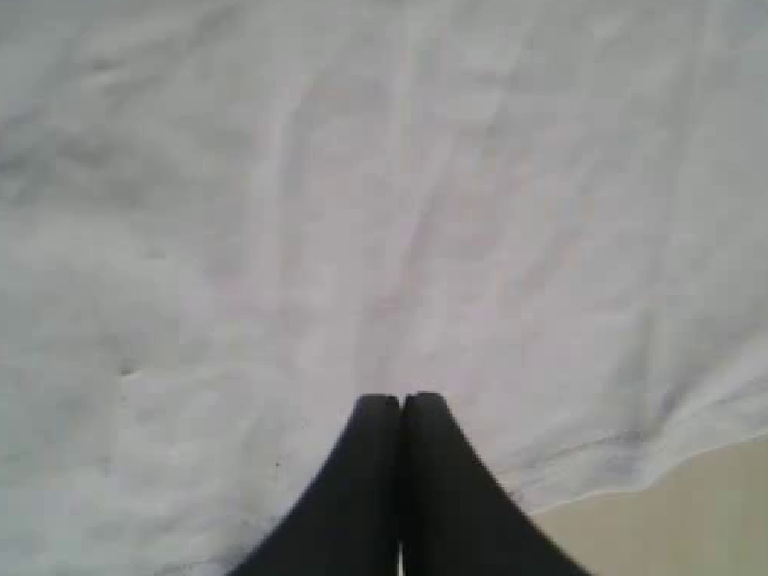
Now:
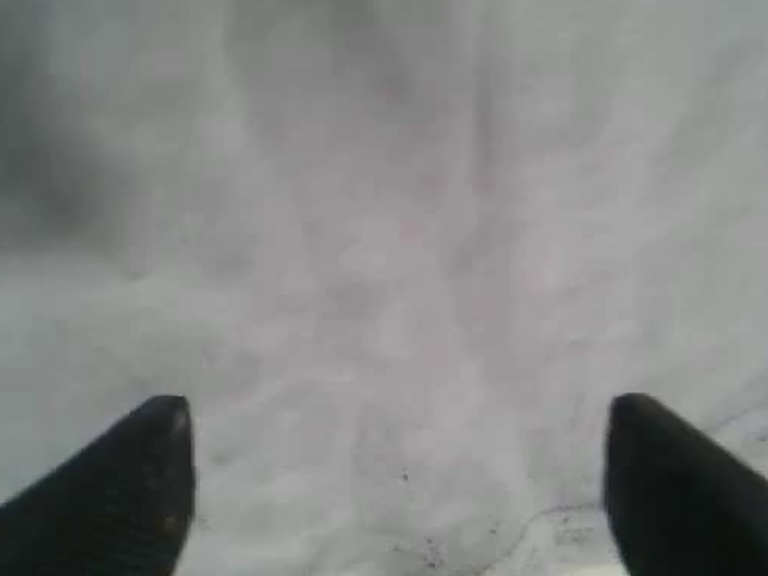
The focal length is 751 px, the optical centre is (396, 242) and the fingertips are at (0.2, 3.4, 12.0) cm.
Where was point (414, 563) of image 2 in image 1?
[253, 536]
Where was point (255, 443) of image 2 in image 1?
[176, 411]
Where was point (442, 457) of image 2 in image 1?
[308, 453]
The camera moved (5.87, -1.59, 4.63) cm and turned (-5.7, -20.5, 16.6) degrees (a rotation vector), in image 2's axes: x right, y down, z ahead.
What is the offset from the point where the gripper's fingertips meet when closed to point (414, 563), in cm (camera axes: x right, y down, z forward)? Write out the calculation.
In image 1: (253, 536)
Lens distortion: small
Corrected for the turn = (253, 536) rotated by (5.7, 20.5, -16.6) degrees = (600, 446)
Disparity in x = 600 - 414 = 186 px
Pixels from centre = 600 - 396 = 204 px
Depth = (focal length * move right - pixels from centre * move ahead) / disparity = (751 * 5.87 - 204 * 4.63) / 186 = (4408.37 - 944.52) / 186 = 3463.85 / 186 = 18.6 cm
Right of the camera = (x - centre x) * depth / focal length = (414 - 396) * 18.6 / 751 = 0.4 cm
Down from the camera = (y - centre y) * depth / focal length = (563 - 242) * 18.6 / 751 = 8.0 cm
Offset = (right, down, depth) - fingertips = (0.4, 8.0, 18.6) - (0.2, 3.4, 12.0) = (0.2, 4.6, 6.6) cm
If I closed now, would that point be between the fingertips? no
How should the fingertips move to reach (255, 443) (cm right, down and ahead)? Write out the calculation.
In image 1: (176, 411)
Lens distortion: small
Corrected for the turn = (176, 411) rotated by (5.7, 20.5, -16.6) degrees = (493, 346)
Disparity in x = 493 - 255 = 238 px
Pixels from centre = 493 - 396 = 97 px
Depth = (focal length * move right - pixels from centre * move ahead) / disparity = (751 * 5.87 - 97 * 4.63) / 238 = (4408.37 - 449.11) / 238 = 3959.26 / 238 = 16.6 cm
Right of the camera = (x - centre x) * depth / focal length = (255 - 396) * 16.6 / 751 = -3.1 cm
Down from the camera = (y - centre y) * depth / focal length = (443 - 242) * 16.6 / 751 = 4.4 cm
Offset = (right, down, depth) - fingertips = (-3.1, 4.4, 16.6) - (0.2, 3.4, 12.0) = (-3.3, 1.0, 4.6) cm
If I closed now, would that point be between the fingertips? no
